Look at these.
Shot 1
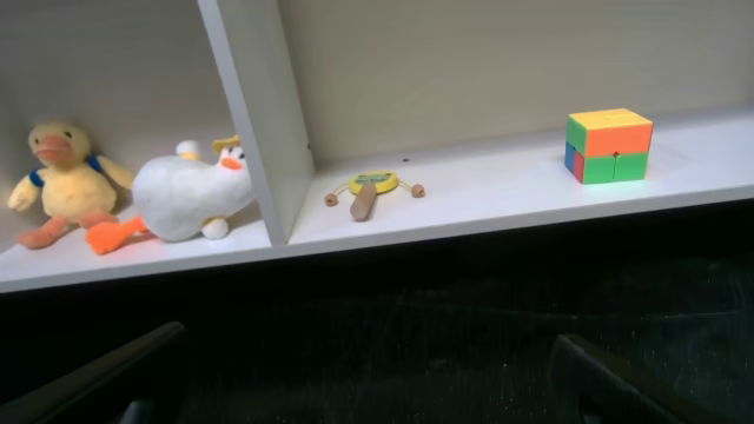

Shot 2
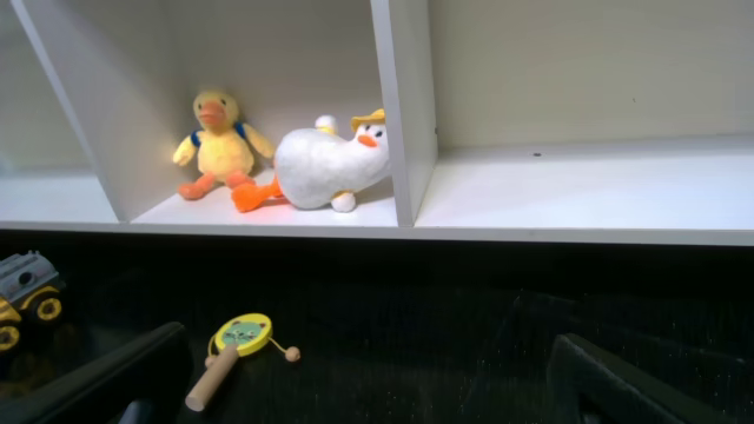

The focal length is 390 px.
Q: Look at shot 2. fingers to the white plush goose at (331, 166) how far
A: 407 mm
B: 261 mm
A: B
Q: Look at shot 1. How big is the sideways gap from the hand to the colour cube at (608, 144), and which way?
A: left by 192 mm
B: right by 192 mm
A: B
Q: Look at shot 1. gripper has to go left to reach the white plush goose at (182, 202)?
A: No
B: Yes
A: B
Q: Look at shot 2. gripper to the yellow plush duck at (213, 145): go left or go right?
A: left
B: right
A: A
